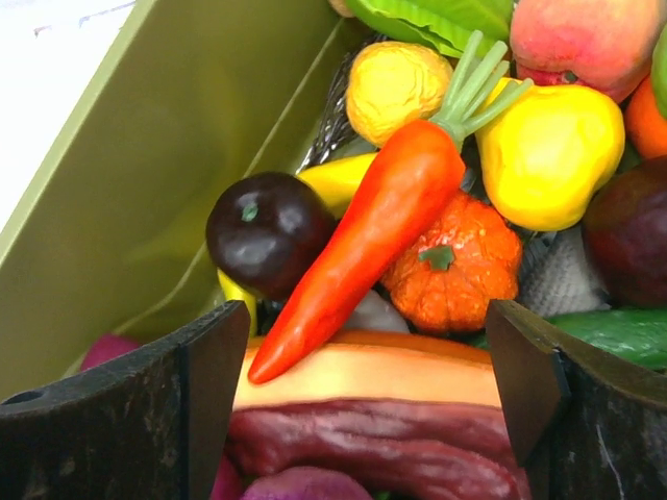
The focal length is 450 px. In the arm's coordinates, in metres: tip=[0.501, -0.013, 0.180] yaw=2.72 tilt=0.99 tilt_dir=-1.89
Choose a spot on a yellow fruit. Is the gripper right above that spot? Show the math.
Yellow fruit: at (399, 75)
Going straight down, the gripper lands at: (398, 306)
Error right in the picture ≈ 0.005 m
Error up in the picture ≈ 0.112 m
Picture right, in the arm's axes = (cos(yaw), sin(yaw)) = (cos(2.72), sin(2.72)) = (-0.912, 0.409)
Picture up, in the arm's axes = (-sin(yaw), cos(yaw)) = (-0.409, -0.912)
Move = error right × picture right + error up × picture up = 0.005 × (-0.912, 0.409) + 0.112 × (-0.409, -0.912) = (-0.050, -0.100) m
New position = tip + move = (0.501, -0.013) + (-0.050, -0.100) = (0.451, -0.113) m
Length of the move = √((-0.050)² + (-0.100)²) = 0.112 m
Lined up (within 0.02 m)? 0.112 ≥ 0.02, so no
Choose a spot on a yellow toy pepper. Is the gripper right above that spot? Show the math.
Yellow toy pepper: at (552, 143)
Going straight down, the gripper lands at: (398, 306)
Error right in the picture ≈ 0.075 m
Error up in the picture ≈ 0.074 m
Picture right, in the arm's axes = (cos(yaw), sin(yaw)) = (cos(2.72), sin(2.72)) = (-0.912, 0.409)
Picture up, in the arm's axes = (-sin(yaw), cos(yaw)) = (-0.409, -0.912)
Move = error right × picture right + error up × picture up = 0.075 × (-0.912, 0.409) + 0.074 × (-0.409, -0.912) = (-0.099, -0.037) m
New position = tip + move = (0.501, -0.013) + (-0.099, -0.037) = (0.402, -0.050) m
Length of the move = √((-0.099)² + (-0.037)²) = 0.106 m
Lined up (within 0.02 m)? 0.106 ≥ 0.02, so no
